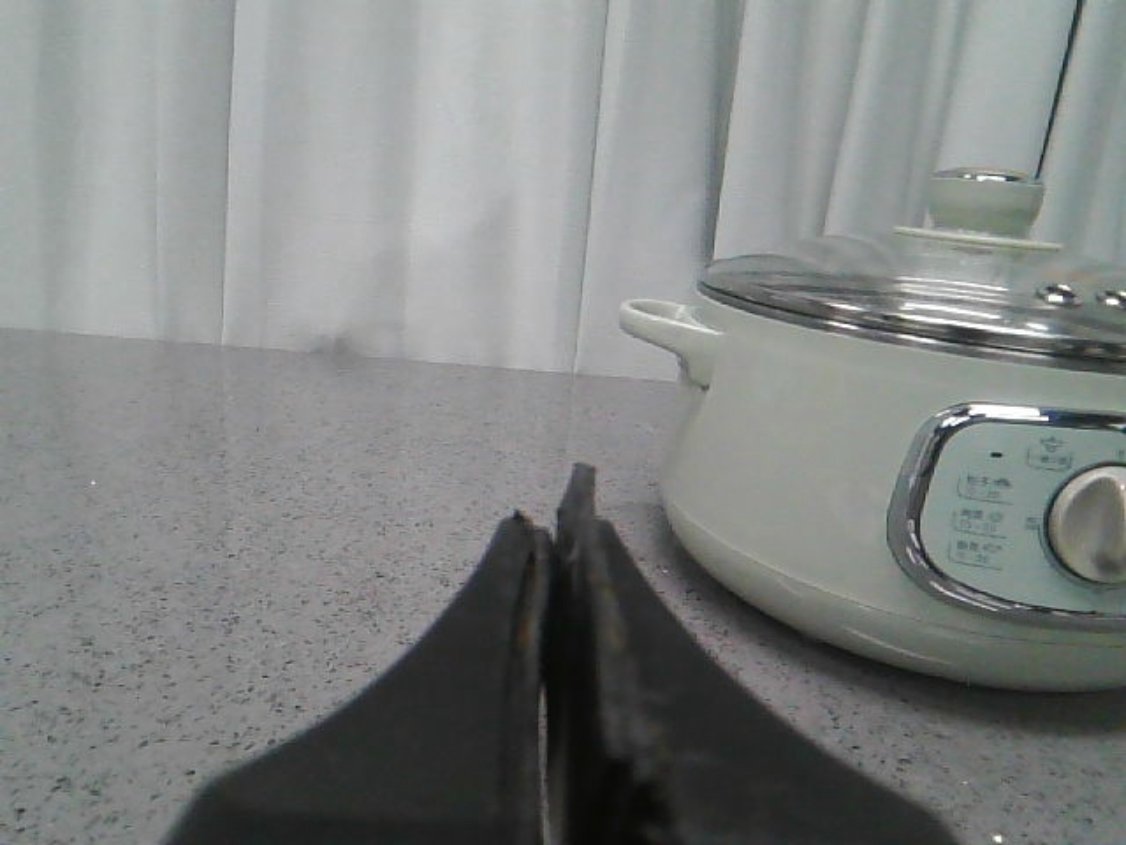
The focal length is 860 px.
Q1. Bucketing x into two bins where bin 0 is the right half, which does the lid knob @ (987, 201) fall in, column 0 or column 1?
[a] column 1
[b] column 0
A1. [b] column 0

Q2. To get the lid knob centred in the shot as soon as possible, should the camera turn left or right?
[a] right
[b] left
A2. [a] right

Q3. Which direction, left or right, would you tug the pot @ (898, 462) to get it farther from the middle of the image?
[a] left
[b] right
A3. [b] right

